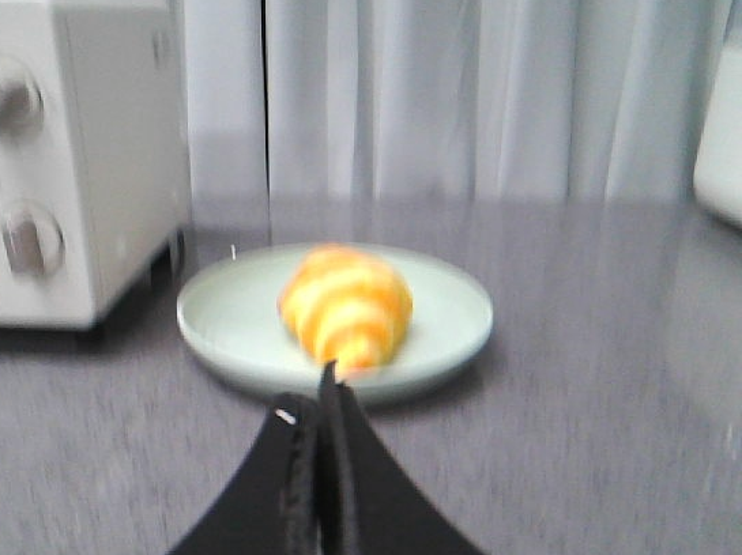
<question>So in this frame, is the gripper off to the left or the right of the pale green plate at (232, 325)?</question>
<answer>Right</answer>
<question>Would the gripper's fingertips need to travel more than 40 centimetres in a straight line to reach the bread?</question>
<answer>No</answer>
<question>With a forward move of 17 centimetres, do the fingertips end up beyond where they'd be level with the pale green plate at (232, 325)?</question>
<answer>No</answer>
